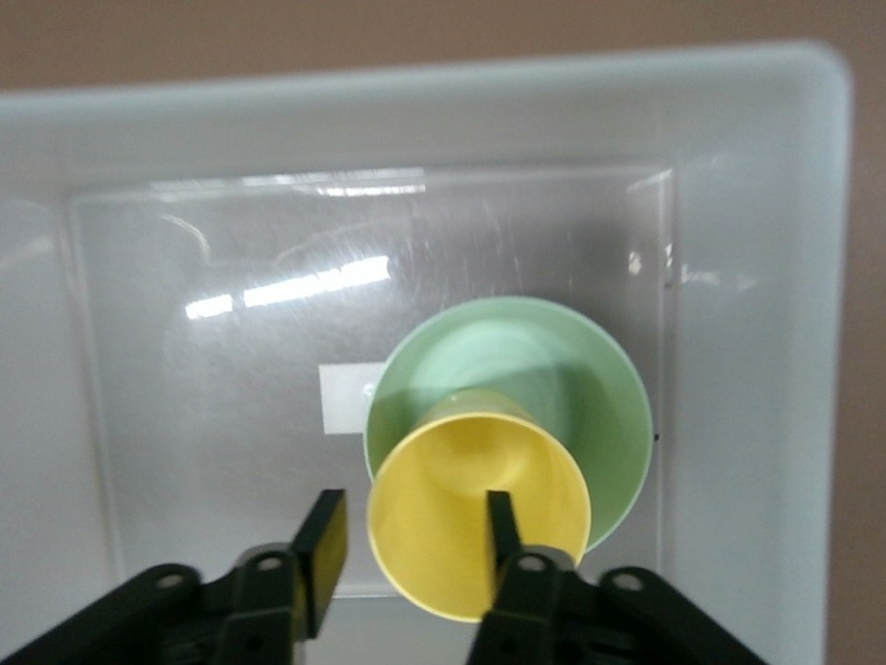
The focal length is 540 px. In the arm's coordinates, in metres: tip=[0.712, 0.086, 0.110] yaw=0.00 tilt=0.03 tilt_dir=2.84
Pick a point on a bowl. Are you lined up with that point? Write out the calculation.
Bowl: at (609, 402)
Going straight down, the gripper lands at: (433, 446)
Offset right in the picture ≈ 0.082 m
Offset up in the picture ≈ 0.025 m
Picture right, in the arm's axes = (cos(yaw), sin(yaw)) = (cos(0.00), sin(0.00)) = (1.000, 0.000)
Picture up, in the arm's axes = (-sin(yaw), cos(yaw)) = (0.000, 1.000)
Move = offset right × picture right + offset up × picture up = 0.082 × (1.000, 0.000) + 0.025 × (0.000, 1.000) = (0.082, 0.025) m
New position = tip + move = (0.712, 0.086) + (0.082, 0.025) = (0.794, 0.111) m
Length of the move = √(0.082² + 0.025²) = 0.086 m
Lined up (within 0.02 m)? 0.086 ≥ 0.02, so no
